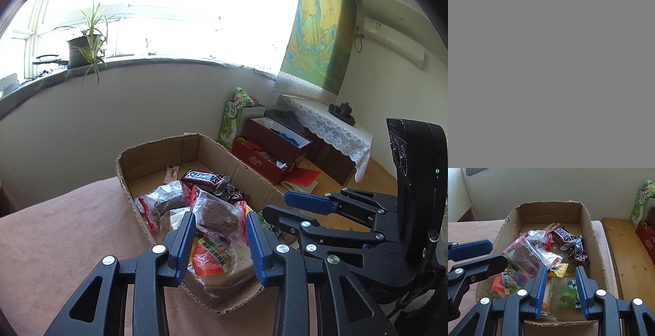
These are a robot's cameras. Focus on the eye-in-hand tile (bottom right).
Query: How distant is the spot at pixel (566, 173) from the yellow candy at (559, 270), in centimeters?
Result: around 59.7 cm
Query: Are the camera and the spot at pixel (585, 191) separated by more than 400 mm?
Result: yes
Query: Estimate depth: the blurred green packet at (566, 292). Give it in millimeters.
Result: around 194 mm
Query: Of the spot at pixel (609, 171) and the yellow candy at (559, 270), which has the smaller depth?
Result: the yellow candy at (559, 270)
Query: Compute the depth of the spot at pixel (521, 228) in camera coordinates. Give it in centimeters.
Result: around 31.3 cm
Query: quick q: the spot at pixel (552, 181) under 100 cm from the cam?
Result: yes
